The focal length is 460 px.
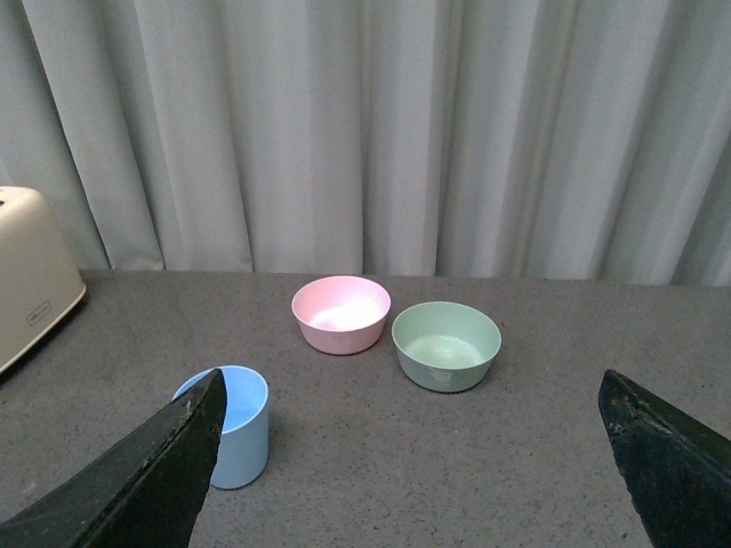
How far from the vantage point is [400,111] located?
0.592 meters

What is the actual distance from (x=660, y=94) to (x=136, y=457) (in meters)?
0.722

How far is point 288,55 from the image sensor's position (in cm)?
54.6

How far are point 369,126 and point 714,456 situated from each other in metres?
0.603

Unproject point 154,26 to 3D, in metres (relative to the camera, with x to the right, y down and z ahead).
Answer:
(-0.238, -0.284, 0.506)

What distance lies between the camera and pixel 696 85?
0.569m

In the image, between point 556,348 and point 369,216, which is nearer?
point 556,348

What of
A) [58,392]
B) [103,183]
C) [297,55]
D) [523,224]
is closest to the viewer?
[58,392]

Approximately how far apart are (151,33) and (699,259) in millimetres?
815

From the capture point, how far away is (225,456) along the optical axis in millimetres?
354

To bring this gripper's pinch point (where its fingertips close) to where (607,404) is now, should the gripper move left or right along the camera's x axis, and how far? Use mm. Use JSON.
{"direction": "right", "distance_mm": 44}

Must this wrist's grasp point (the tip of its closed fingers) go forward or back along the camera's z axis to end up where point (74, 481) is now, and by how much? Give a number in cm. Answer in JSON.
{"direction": "back", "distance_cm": 3.4}

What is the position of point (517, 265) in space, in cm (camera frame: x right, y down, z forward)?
(24.6, -2.3, 73.7)

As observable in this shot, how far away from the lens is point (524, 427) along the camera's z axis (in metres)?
0.444

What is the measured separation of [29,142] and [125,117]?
0.426 ft

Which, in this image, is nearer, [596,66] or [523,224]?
[596,66]

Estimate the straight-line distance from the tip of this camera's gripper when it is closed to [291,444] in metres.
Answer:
0.361

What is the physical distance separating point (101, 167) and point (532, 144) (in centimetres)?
58.2

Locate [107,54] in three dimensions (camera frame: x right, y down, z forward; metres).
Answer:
(-0.316, -0.276, 0.552)

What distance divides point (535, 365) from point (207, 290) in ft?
1.493

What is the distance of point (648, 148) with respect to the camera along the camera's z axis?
2.066ft

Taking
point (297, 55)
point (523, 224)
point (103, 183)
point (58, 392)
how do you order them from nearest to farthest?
point (58, 392) → point (297, 55) → point (103, 183) → point (523, 224)

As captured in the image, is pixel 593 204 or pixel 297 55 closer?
pixel 297 55

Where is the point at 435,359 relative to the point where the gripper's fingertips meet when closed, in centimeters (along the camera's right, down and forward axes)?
(7.2, 7.0, 42.7)

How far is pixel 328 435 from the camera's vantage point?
0.436 meters

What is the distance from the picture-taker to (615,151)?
0.602 meters

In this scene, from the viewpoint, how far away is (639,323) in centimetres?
59.3
